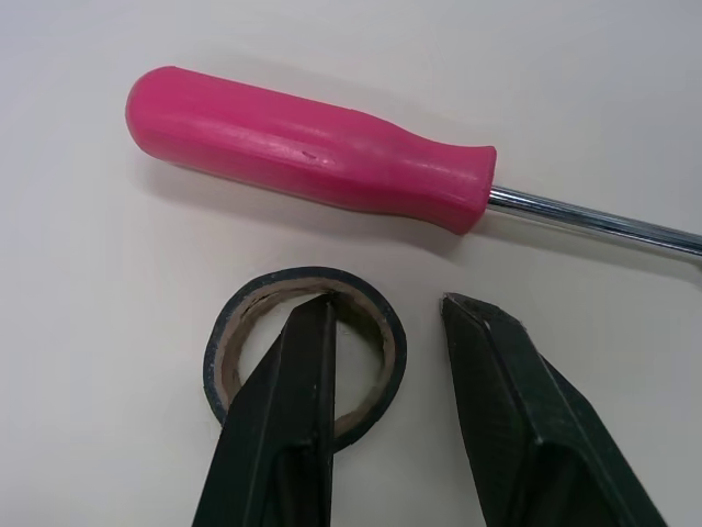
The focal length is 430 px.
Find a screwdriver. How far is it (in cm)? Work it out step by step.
Position in the image: (286, 143)
Opposite edges: (405, 215), (424, 138)
Apparent size = sqrt((424 - 405)**2 + (215 - 138)**2) = 79 px
Actual size ~ 1.7 cm
Depth = focal length * actual size / apparent size = 430 * 1.7 / 79 = 9.3 cm
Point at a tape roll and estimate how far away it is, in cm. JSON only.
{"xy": [362, 306], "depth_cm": 9.6}
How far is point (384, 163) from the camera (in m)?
0.092
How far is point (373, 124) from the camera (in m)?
0.094
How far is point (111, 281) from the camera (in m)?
0.102
